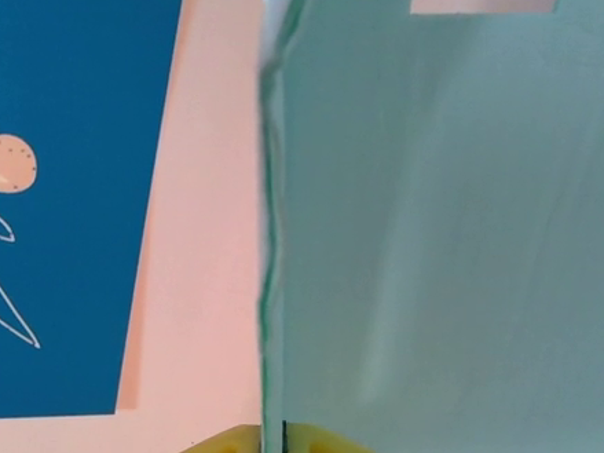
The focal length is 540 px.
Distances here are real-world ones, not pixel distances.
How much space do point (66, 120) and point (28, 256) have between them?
0.092m

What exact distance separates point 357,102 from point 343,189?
28mm

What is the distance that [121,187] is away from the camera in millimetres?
345

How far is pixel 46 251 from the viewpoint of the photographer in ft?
1.116

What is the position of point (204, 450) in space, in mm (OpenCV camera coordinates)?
(-15, 34, 80)

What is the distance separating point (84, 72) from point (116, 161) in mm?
56

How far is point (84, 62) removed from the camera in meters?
0.310

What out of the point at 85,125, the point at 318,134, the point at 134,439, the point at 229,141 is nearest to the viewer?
the point at 318,134

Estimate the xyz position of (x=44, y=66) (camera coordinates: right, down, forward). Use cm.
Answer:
(-14.7, -9.1, 30.2)

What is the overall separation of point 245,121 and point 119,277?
0.450ft

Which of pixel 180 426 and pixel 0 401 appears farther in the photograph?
pixel 180 426

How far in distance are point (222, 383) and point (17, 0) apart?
0.992 feet

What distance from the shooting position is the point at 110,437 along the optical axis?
0.411m

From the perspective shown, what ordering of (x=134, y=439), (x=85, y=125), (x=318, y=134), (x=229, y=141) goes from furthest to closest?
(x=134, y=439)
(x=229, y=141)
(x=85, y=125)
(x=318, y=134)

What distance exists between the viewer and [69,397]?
0.384 metres

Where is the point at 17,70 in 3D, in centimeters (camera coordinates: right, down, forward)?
(-16.1, -8.8, 29.8)

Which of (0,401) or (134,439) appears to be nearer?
(0,401)

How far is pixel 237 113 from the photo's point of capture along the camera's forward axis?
357 mm

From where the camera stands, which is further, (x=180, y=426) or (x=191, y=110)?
(x=180, y=426)

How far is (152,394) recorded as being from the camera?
1.349 ft

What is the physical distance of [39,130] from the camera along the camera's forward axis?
313 millimetres

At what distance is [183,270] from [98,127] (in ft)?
0.378

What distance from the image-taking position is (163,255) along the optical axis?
0.372 m
